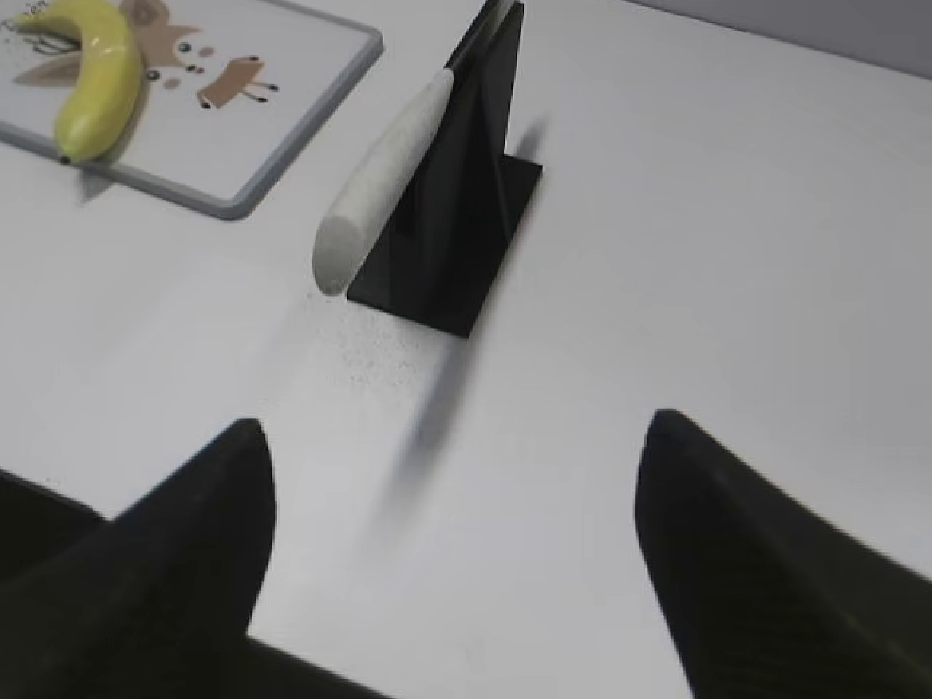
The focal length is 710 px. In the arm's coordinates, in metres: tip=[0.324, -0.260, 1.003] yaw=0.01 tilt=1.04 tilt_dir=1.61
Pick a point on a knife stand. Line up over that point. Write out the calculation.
Knife stand: at (450, 204)
Spot straight below the gripper: (482, 691)
Offset right in the picture: about -0.010 m
Offset up in the picture: about 0.227 m
Picture right, in the arm's axes = (cos(yaw), sin(yaw)) = (cos(0.01), sin(0.01)) = (1.000, 0.010)
Picture up, in the arm's axes = (-sin(yaw), cos(yaw)) = (-0.010, 1.000)
Move = offset right * picture right + offset up * picture up = -0.010 * (1.000, 0.010) + 0.227 * (-0.010, 1.000) = (-0.012, 0.227) m
New position = tip + move = (0.324, -0.260) + (-0.012, 0.227) = (0.312, -0.033) m
Distance to move = sqrt((-0.012)^2 + 0.227^2) = 0.227 m
Already lined up (within 0.02 m)? 0.227 >= 0.02, so no
